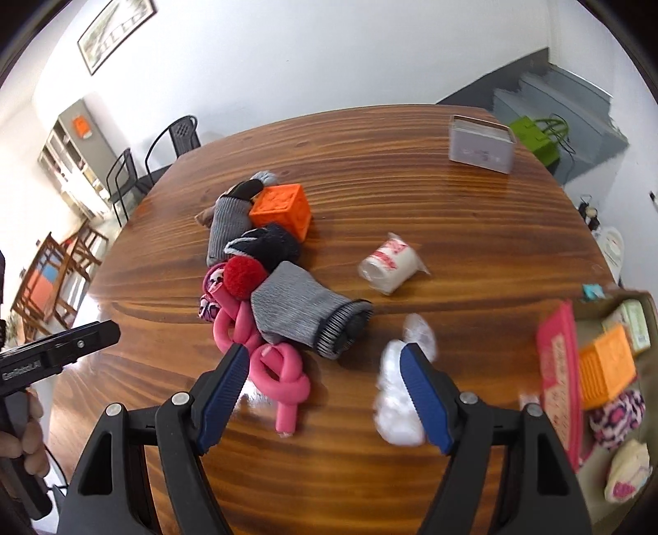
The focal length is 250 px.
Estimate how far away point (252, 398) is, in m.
0.206
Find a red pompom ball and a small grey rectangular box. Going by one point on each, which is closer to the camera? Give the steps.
Red pompom ball: pixel (245, 273), depth ≈ 21.1 cm
Small grey rectangular box: pixel (483, 143), depth ≈ 28.4 cm
Compare the depths: 21.1 < 28.4
Closer: red pompom ball
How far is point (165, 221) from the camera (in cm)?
44.2
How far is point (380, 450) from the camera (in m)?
0.160
